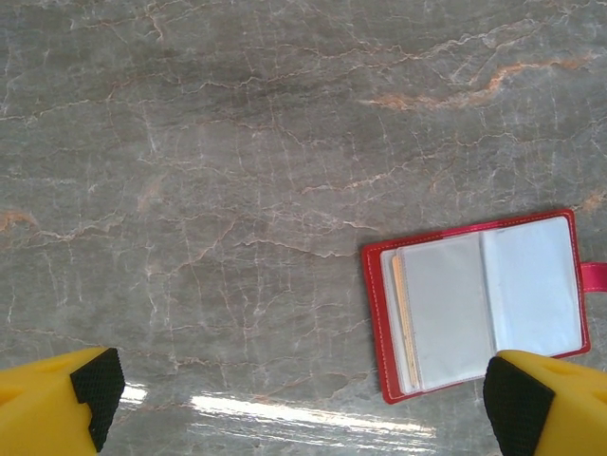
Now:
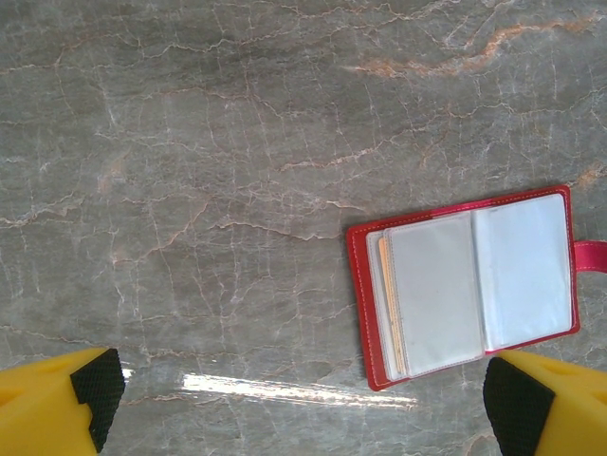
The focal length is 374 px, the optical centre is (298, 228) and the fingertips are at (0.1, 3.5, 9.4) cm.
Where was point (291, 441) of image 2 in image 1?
[308, 452]
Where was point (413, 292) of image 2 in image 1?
[425, 308]
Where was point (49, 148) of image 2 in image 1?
[98, 172]
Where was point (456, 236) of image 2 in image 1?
[466, 255]
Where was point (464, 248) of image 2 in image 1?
[473, 267]
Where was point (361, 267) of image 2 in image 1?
[376, 283]
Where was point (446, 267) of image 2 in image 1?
[456, 284]
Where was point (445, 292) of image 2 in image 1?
[456, 308]
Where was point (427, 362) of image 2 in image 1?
[439, 377]
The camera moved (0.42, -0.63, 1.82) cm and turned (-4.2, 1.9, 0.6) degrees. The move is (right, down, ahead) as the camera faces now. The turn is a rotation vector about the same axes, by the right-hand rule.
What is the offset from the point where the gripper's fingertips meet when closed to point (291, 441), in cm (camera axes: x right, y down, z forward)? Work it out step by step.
Match in image 1: (308, 452)
Lens distortion: small
Without the rotation = (308, 452) rotated by (4.2, -1.9, -0.6) degrees = (298, 416)
Disparity in y = 416 - 441 = -25 px
Pixels from centre = 416 - 228 = 188 px
Depth = (focal length · move down - pixels from centre · move ahead) / disparity = (374 · (-0.63) - 188 · 1.82) / (-25) = (-235.62 - 342.16) / (-25) = -577.78 / (-25) = 23.1 cm
Right of the camera = (x - centre x) · depth / focal length = (291 - 298) · 23.1 / 374 = -0.4 cm
Down from the camera = (y - centre y) · depth / focal length = (441 - 228) · 23.1 / 374 = 13.2 cm
Offset = (right, down, depth) - fingertips = (-0.4, 13.2, 23.1) - (0.1, 3.5, 9.4) = (-0.5, 9.7, 13.7) cm
If I closed now, would that point be between the fingertips? no
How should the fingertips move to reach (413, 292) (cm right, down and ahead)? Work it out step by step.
Match in image 1: (425, 308)
Lens distortion: small
Without the rotation = (425, 308) rotated by (4.2, -1.9, -0.6) degrees = (410, 278)
Disparity in y = 278 - 292 = -14 px
Pixels from centre = 278 - 228 = 50 px
Depth = (focal length · move down - pixels from centre · move ahead) / disparity = (374 · (-0.63) - 50 · 1.82) / (-14) = (-235.62 - 91) / (-14) = -326.62 / (-14) = 23.3 cm
Right of the camera = (x - centre x) · depth / focal length = (413 - 298) · 23.3 / 374 = 7.2 cm
Down from the camera = (y - centre y) · depth / focal length = (292 - 228) · 23.3 / 374 = 4.0 cm
Offset = (right, down, depth) - fingertips = (7.2, 4.0, 23.3) - (0.1, 3.5, 9.4) = (7.1, 0.5, 13.9) cm
If I closed now, would that point be between the fingertips? no
